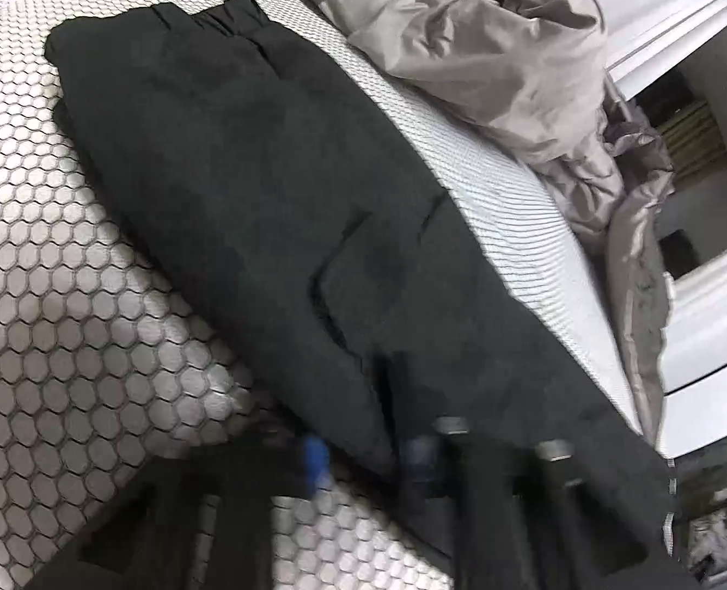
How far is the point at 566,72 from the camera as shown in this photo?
0.970 feet

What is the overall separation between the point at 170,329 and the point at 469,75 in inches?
15.72

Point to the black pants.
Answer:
(286, 216)

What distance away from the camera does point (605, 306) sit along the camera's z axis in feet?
2.17

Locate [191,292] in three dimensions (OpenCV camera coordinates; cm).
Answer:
(-7.0, -0.1, 12.5)

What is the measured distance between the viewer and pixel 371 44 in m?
0.34

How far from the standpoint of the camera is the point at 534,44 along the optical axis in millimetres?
265

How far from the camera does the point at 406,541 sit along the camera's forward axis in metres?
0.14

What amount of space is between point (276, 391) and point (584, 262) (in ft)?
2.62

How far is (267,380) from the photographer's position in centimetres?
13.1

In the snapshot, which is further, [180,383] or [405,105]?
[405,105]

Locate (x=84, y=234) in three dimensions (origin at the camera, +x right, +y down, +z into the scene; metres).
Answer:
(-0.114, -0.023, 0.100)

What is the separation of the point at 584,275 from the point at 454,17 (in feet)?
1.93

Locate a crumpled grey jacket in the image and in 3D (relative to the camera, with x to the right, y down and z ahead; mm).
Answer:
(488,42), at (145, -291, 288)

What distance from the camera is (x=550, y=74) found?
30.1 cm

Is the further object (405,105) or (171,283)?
(405,105)

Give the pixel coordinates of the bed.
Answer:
[47, 325]

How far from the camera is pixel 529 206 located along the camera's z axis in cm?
53.6

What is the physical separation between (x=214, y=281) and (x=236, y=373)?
3.8 centimetres

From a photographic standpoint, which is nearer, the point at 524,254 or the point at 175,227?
the point at 175,227
